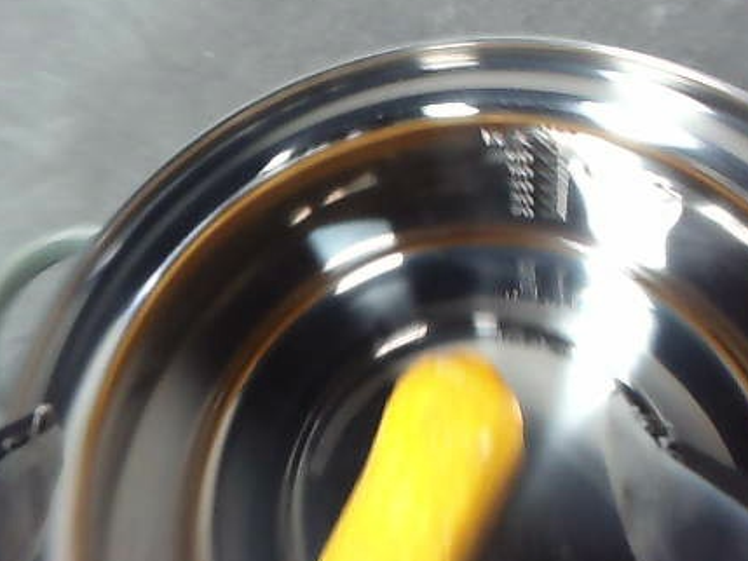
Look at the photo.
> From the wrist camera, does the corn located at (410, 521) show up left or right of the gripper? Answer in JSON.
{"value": "right"}
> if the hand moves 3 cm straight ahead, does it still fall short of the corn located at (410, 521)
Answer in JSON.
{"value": true}
